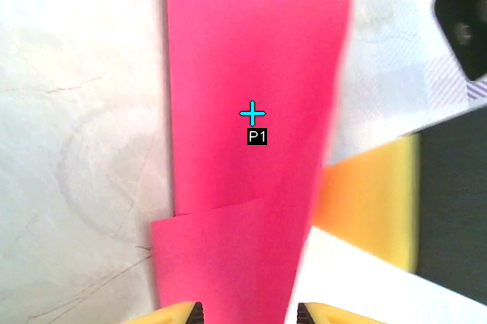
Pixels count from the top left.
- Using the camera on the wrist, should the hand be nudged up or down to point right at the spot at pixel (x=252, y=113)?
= up
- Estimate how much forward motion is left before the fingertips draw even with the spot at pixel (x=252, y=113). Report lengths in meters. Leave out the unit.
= 0.067
